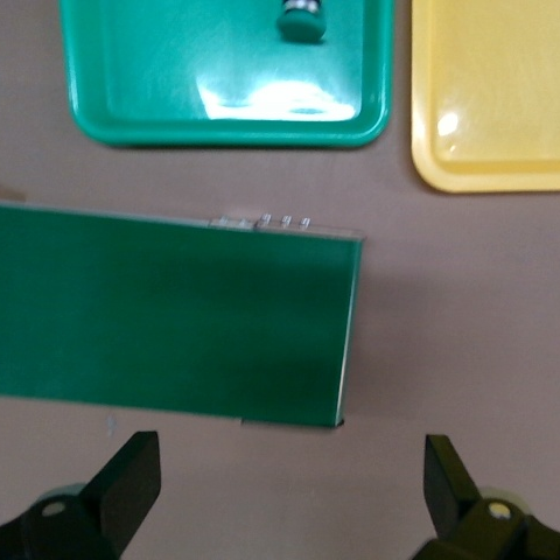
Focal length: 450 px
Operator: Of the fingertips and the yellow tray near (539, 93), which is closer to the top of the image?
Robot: the yellow tray near (539, 93)
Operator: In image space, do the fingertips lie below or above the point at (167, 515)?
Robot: above
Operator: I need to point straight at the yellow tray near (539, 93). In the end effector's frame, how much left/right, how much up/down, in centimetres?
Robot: right 19.1, then up 19.1
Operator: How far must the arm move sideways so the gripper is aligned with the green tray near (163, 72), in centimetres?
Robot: left 12.1
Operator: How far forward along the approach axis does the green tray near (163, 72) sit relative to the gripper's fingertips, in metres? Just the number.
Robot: 0.233
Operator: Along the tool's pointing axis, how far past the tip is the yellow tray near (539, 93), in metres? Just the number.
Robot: 0.232
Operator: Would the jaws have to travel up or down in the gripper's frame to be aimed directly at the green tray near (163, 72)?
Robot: up
